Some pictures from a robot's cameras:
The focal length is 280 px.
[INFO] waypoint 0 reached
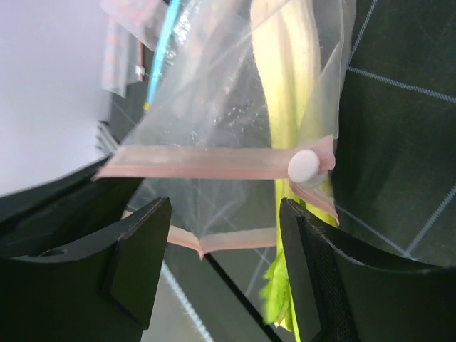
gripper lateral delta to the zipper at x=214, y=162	left: 0.004 meters
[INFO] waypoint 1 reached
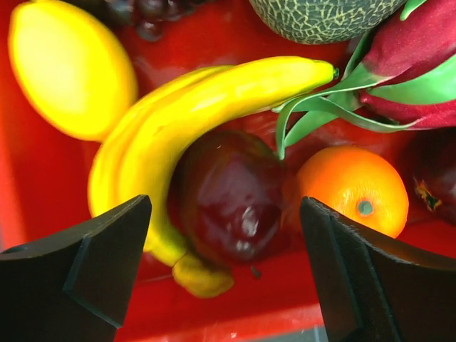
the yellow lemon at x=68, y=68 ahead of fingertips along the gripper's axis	0.062 meters
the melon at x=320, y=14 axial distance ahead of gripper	0.063 meters
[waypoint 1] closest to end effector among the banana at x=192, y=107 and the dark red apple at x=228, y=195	the dark red apple
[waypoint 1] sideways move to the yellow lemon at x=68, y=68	left: 0.088 meters
